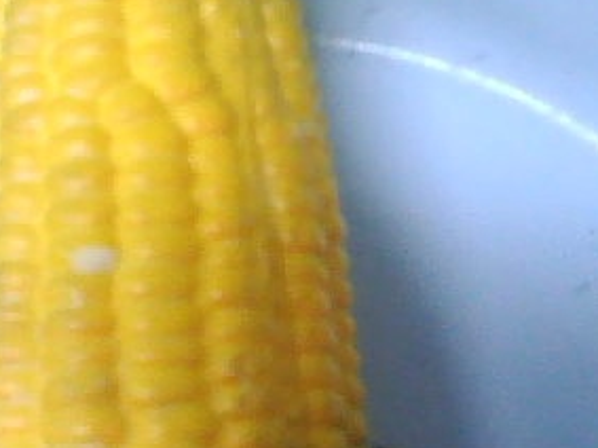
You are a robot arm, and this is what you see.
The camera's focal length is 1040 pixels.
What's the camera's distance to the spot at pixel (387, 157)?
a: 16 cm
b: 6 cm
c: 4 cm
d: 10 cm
a: 16 cm
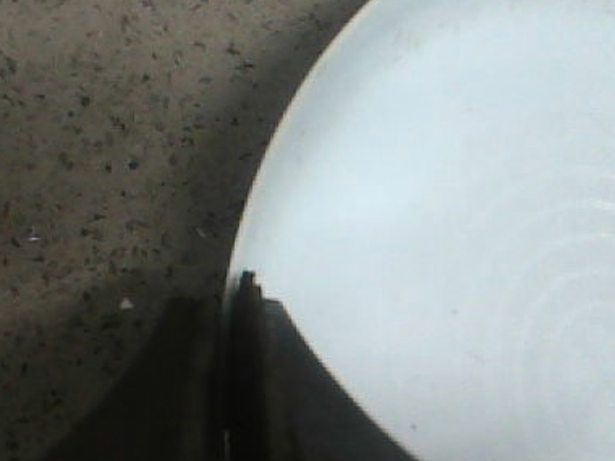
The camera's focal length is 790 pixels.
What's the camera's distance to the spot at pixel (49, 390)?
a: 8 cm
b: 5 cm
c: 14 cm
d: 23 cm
c: 14 cm
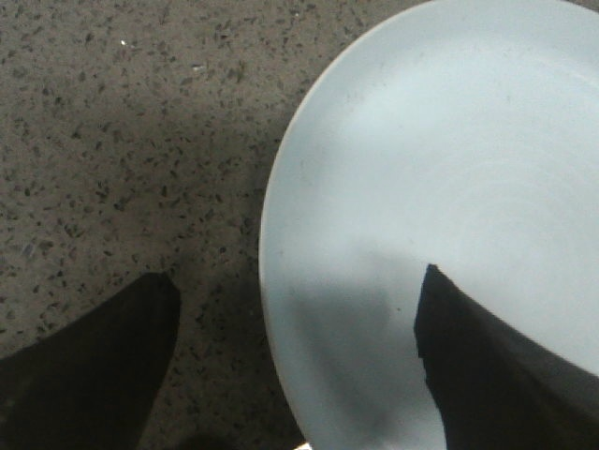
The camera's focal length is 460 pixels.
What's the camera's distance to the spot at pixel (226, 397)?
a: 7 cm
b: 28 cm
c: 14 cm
c: 14 cm
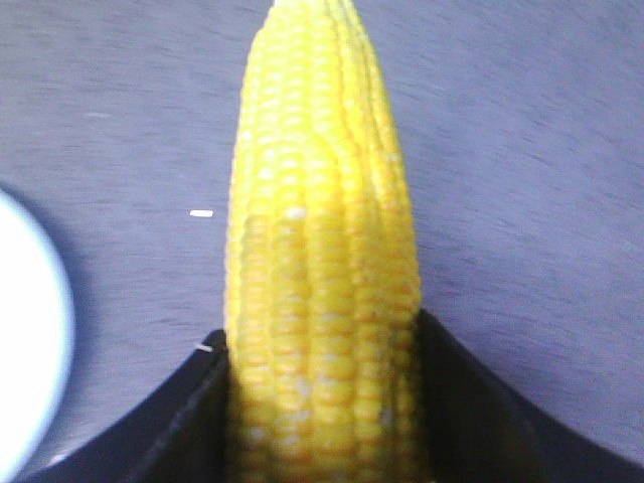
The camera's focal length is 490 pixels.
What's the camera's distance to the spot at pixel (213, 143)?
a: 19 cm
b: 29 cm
b: 29 cm
